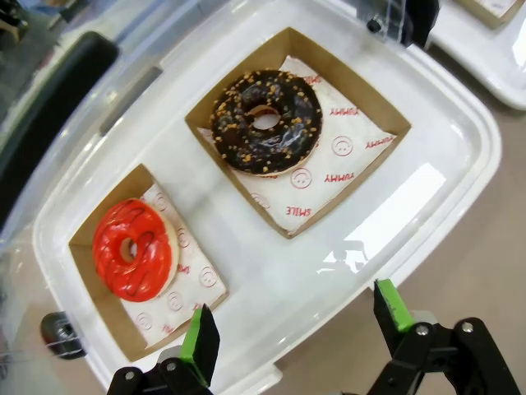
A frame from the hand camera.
If this photo were printed on clear film and viewed from the back, would the chocolate donut seen at (x=252, y=150) be on the right or left of the red-glazed donut seen at (x=137, y=279)? -> left
Which arrow key, right or left, moves a cursor on this image from the chocolate donut seen at (x=252, y=150) toward the red-glazed donut seen at (x=137, y=279)? -> left
Scanning this photo from bottom to top, which do you reach first, the chocolate donut seen at (x=252, y=150) or the red-glazed donut seen at (x=137, y=279)? -> the red-glazed donut
